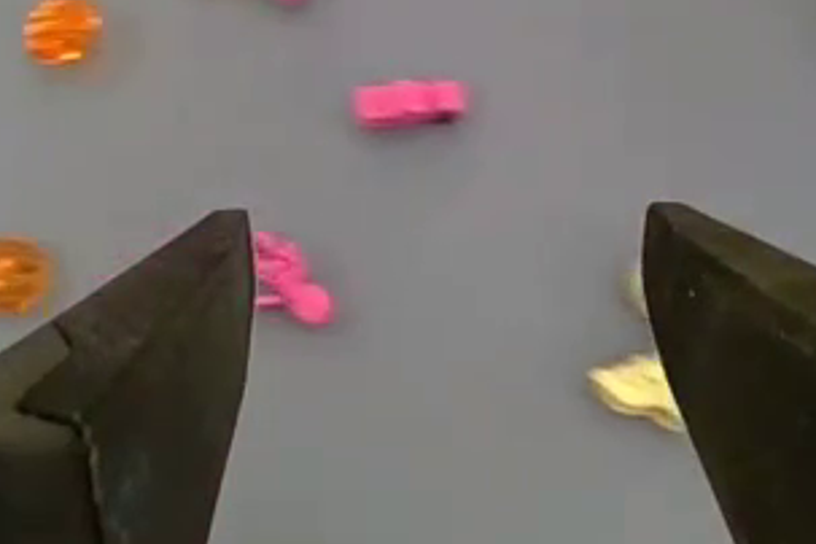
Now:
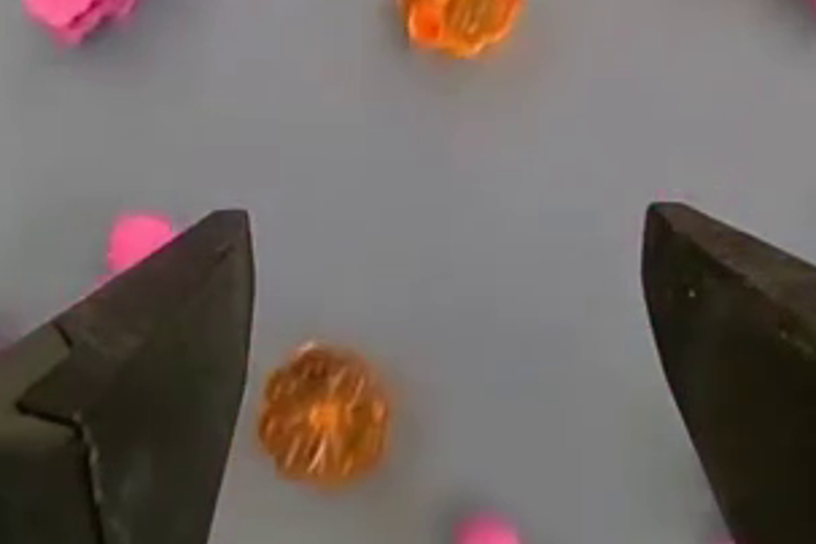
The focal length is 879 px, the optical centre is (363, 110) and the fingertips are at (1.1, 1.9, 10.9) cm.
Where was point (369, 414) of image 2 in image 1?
[36, 268]
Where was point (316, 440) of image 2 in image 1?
[1, 286]
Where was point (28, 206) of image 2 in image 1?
out of view
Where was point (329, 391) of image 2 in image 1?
[7, 260]
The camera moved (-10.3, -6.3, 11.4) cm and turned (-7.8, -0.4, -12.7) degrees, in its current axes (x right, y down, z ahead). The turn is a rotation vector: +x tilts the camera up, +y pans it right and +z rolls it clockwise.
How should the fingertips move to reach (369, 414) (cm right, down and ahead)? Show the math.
Match in image 1: (36, 268)
Lens distortion: small
Without the rotation = (36, 268) rotated by (7.8, 0.4, 12.7) degrees = (33, 74)
Shift in y = 74 - 414 = -340 px
Pixels from centre = 74 - 110 = -36 px
Depth = (focal length × move down - pixels from centre × move ahead) / shift = (879 × (-6.3) - (-36) × 11.4) / (-340) = (-5537.7 - (-410.4)) / (-340) = -5127.3 / (-340) = 15.1 cm
Right of the camera = (x - centre x) × depth / focal length = (369 - 363) × 15.1 / 879 = 0.1 cm
Down from the camera = (y - centre y) × depth / focal length = (414 - 110) × 15.1 / 879 = 5.2 cm
Offset = (right, down, depth) - fingertips = (0.1, 5.2, 15.1) - (1.1, 1.9, 10.9) = (-1.0, 3.3, 4.2) cm
Would the fingertips close on that exact spot? no
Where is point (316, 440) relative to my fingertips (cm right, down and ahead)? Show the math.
Match in image 1: (1, 286)
Lens distortion: small
Without the rotation = (1, 286) rotated by (7.8, 0.4, 12.7) degrees = (-4, 83)
Shift in y = 83 - 440 = -357 px
Pixels from centre = 83 - 110 = -27 px
Depth = (focal length × move down - pixels from centre × move ahead) / shift = (879 × (-6.3) - (-27) × 11.4) / (-357) = (-5537.7 - (-307.8)) / (-357) = -5229.9 / (-357) = 14.6 cm
Right of the camera = (x - centre x) × depth / focal length = (316 - 363) × 14.6 / 879 = -0.8 cm
Down from the camera = (y - centre y) × depth / focal length = (440 - 110) × 14.6 / 879 = 5.5 cm
Offset = (right, down, depth) - fingertips = (-0.8, 5.5, 14.6) - (1.1, 1.9, 10.9) = (-1.9, 3.6, 3.7) cm
Would the fingertips close on that exact spot? no
